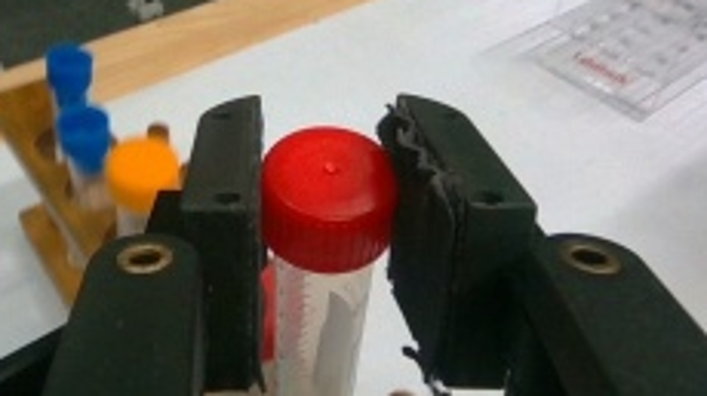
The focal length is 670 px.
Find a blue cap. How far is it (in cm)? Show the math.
Pixel: (81, 121)
Opposite edges: (82, 105), (82, 170)
Size in pixels = 170 - 105 = 65 px
Physical size: about 2.1 cm
Distance from the camera = focal length * physical size / size in pixels = 670 * 2.1 / 65 = 21.6 cm
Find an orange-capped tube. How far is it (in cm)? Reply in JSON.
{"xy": [142, 158], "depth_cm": 19.2}
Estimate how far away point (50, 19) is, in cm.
164.8
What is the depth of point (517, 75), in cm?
45.0
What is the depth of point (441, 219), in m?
0.077
